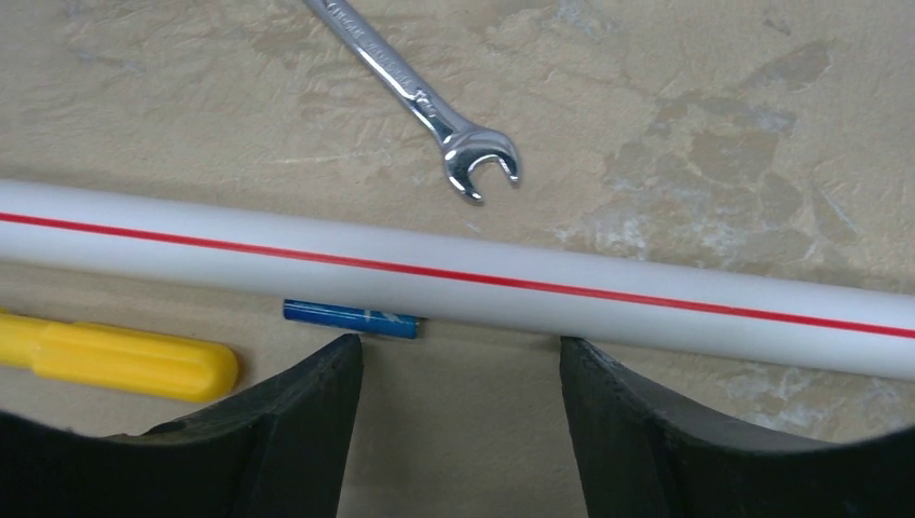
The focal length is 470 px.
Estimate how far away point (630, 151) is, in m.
0.16
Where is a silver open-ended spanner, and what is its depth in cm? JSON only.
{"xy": [432, 108], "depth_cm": 15.8}
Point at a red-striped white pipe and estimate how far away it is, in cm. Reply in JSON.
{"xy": [647, 289], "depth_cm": 13.1}
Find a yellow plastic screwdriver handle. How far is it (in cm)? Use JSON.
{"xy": [130, 362], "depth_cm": 14.0}
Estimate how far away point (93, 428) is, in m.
0.15
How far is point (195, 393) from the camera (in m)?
0.14
